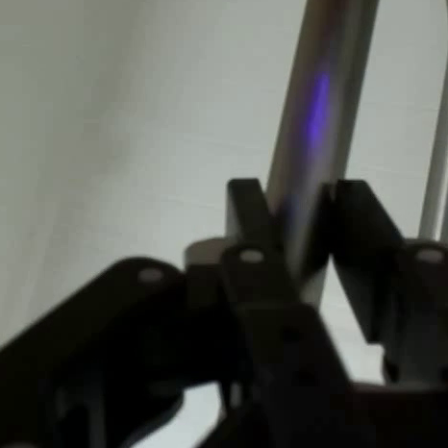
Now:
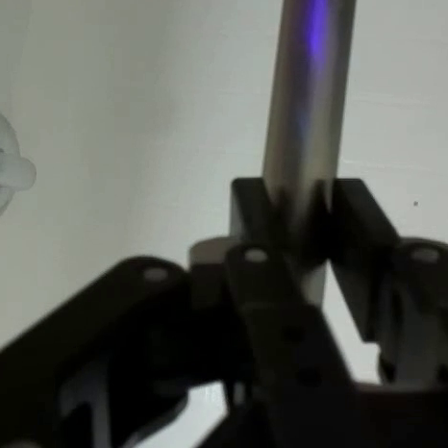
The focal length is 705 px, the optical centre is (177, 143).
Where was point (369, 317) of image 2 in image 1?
on the gripper
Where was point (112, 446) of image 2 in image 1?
on the gripper
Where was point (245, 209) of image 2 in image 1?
on the gripper
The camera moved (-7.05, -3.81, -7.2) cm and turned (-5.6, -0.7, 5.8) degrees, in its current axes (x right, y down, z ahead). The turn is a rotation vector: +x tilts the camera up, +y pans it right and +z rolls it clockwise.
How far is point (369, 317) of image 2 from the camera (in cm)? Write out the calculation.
In image 1: it moves with the camera, so can't triangulate
Depth ≈ 14.3 cm
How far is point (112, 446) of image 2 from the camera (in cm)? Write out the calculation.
In image 1: it moves with the camera, so can't triangulate
Depth ≈ 11.1 cm
